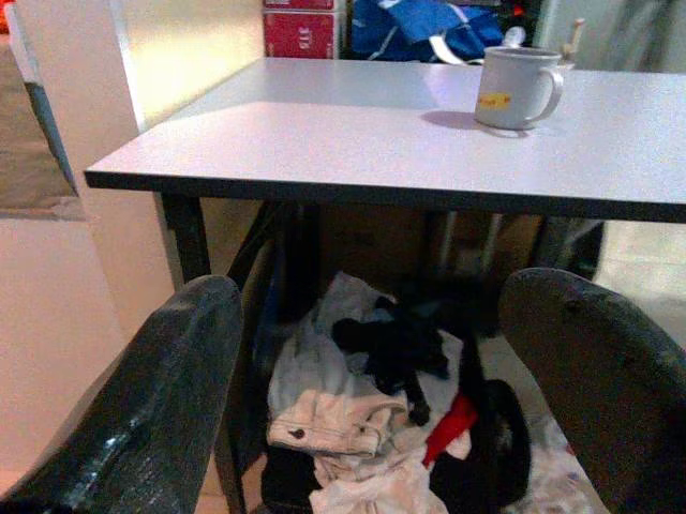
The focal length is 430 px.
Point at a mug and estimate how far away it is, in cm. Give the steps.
Position in the image: (518, 96)
Edge pixels: (480, 82), (560, 95)
Apparent size = √((560 − 480)² + (95 − 82)²) = 81 px
Physical size ≈ 8.8 cm
Distance from the camera = focal length × physical size ÷ apparent size = 430 × 8.8 ÷ 81 = 46.7 cm
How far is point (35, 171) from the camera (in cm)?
50.1
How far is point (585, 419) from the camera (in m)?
0.076
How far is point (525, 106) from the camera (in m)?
0.473
